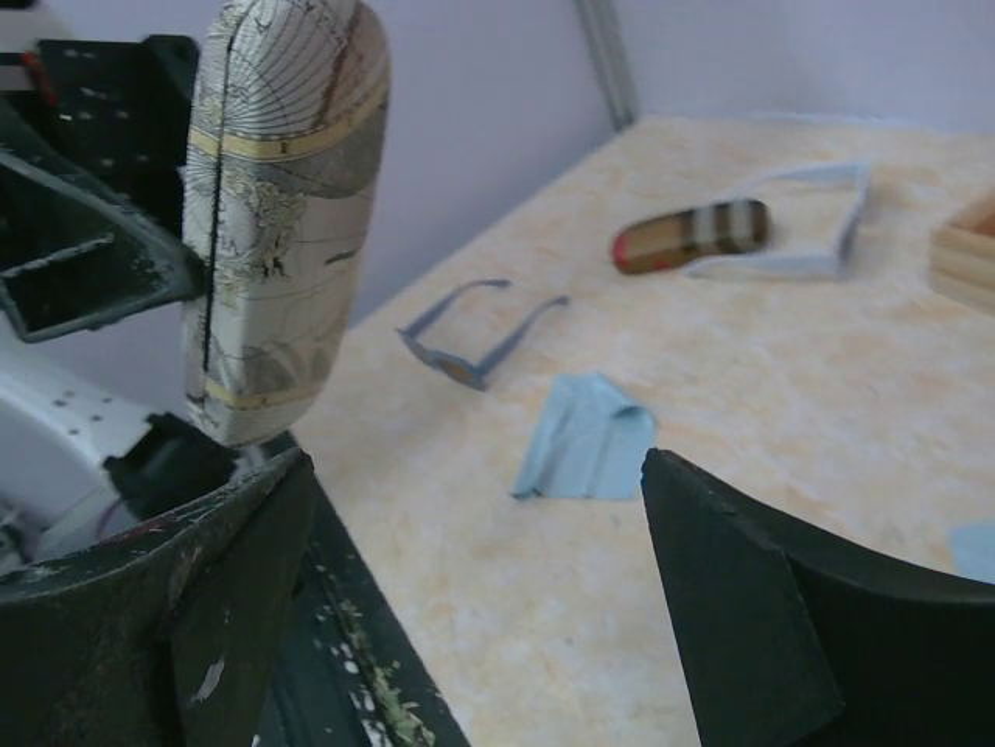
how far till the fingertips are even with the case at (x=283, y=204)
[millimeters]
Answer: 67 mm
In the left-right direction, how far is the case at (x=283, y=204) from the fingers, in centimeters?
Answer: Left 5.6 cm
